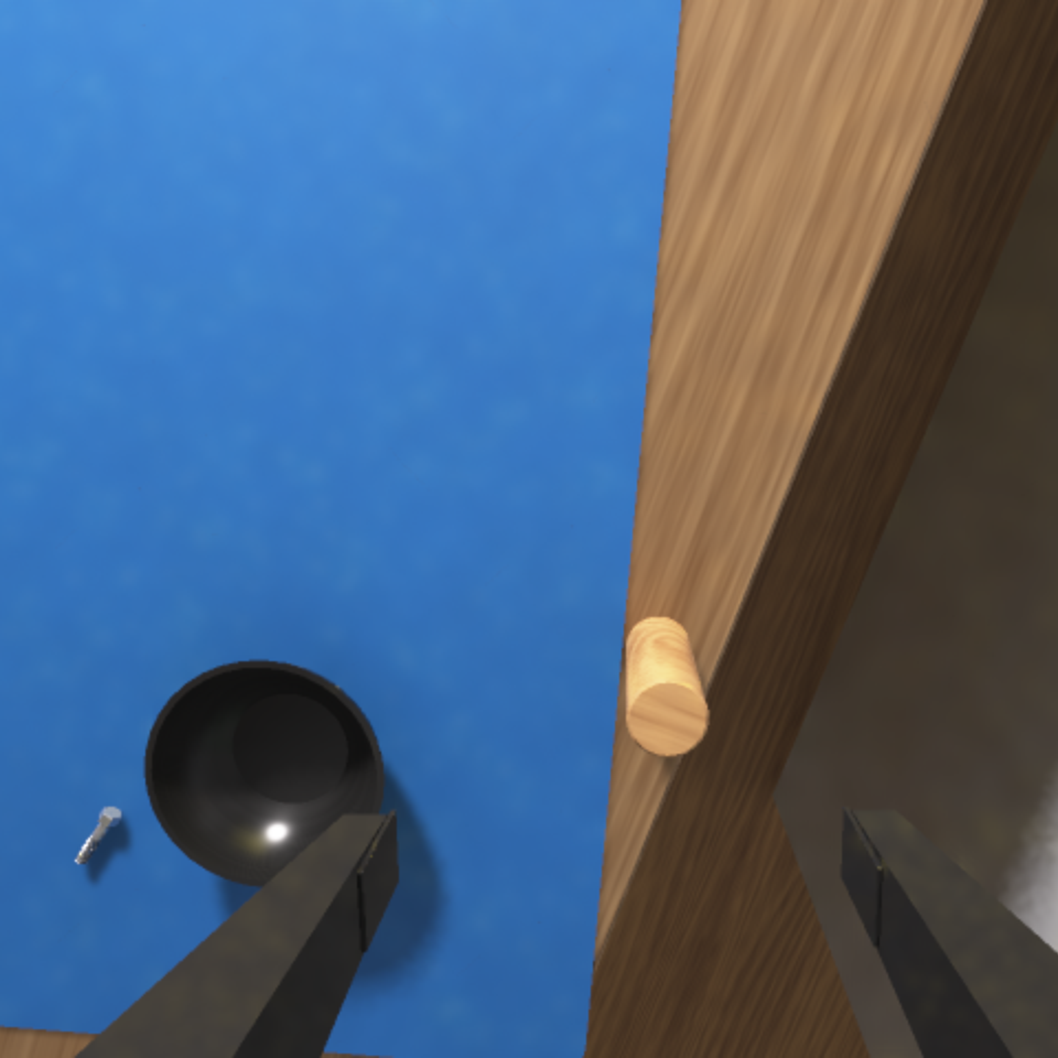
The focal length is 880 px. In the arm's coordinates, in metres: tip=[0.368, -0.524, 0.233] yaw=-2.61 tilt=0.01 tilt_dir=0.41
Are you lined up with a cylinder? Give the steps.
Cylinder: at (664, 688)
Spot straight below the gripper: (623, 539)
Gap right in the image ≈ 0.014 m
Gap up in the image ≈ -0.037 m
Image right, in the arm's axes = (cos(yaw), sin(yaw)) = (cos(-2.61), sin(-2.61)) = (-0.862, -0.507)
Image up, in the arm's axes = (-sin(yaw), cos(yaw)) = (0.507, -0.862)
Move = gap right × image right + gap up × image up = 0.014 × (-0.862, -0.507) + (-0.037) × (0.507, -0.862) = (-0.031, 0.025) m
New position = tip + move = (0.368, -0.524) + (-0.031, 0.025) = (0.337, -0.499) m
Length of the move = √((-0.031)² + 0.025²) = 0.040 m
Lined up (within 0.02 m)? 0.040 ≥ 0.02, so no
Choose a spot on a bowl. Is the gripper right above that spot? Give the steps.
Bowl: at (258, 765)
Spot straight below the gripper: (623, 539)
Gap right in the image ≈ -0.162 m
Gap up in the image ≈ -0.101 m
Image right, in the arm's axes = (cos(yaw), sin(yaw)) = (cos(-2.61), sin(-2.61)) = (-0.862, -0.507)
Image up, in the arm's axes = (-sin(yaw), cos(yaw)) = (0.507, -0.862)
Move = gap right × image right + gap up × image up = -0.162 × (-0.862, -0.507) + (-0.101) × (0.507, -0.862) = (0.088, 0.169) m
New position = tip + move = (0.368, -0.524) + (0.088, 0.169) = (0.456, -0.355) m
Length of the move = √(0.088² + 0.169²) = 0.191 m
Lined up (within 0.02 m)? 0.191 ≥ 0.02, so no
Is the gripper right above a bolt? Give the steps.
Bolt: at (104, 823)
Spot straight below the gripper: (623, 539)
Gap right in the image ≈ -0.230 m
Gap up in the image ≈ -0.126 m
Image right, in the arm's axes = (cos(yaw), sin(yaw)) = (cos(-2.61), sin(-2.61)) = (-0.862, -0.507)
Image up, in the arm's axes = (-sin(yaw), cos(yaw)) = (0.507, -0.862)
Move = gap right × image right + gap up × image up = -0.230 × (-0.862, -0.507) + (-0.126) × (0.507, -0.862) = (0.134, 0.225) m
New position = tip + move = (0.368, -0.524) + (0.134, 0.225) = (0.502, -0.299) m
Length of the move = √(0.134² + 0.225²) = 0.262 m
Lined up (within 0.02 m)? 0.262 ≥ 0.02, so no
